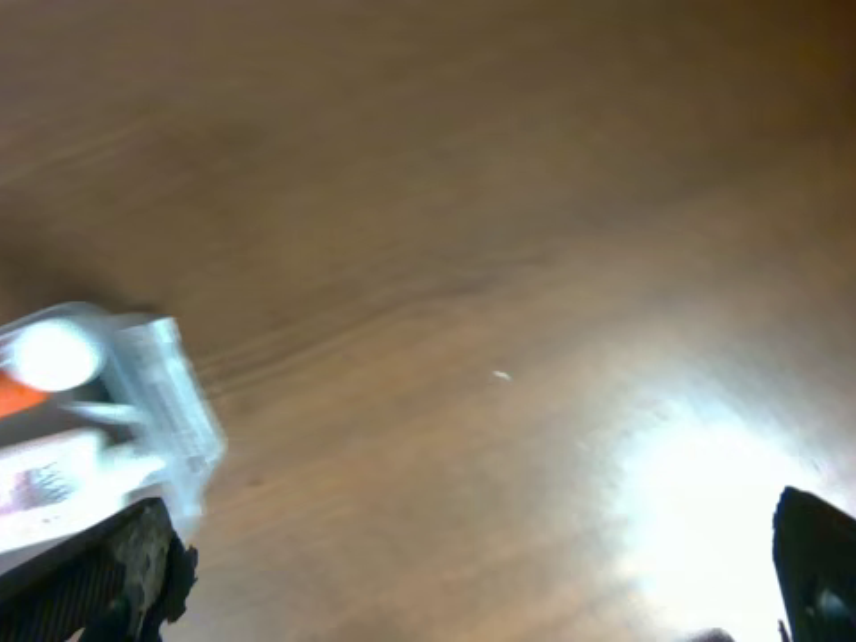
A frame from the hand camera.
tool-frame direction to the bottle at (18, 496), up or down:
down
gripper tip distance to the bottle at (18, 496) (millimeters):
366
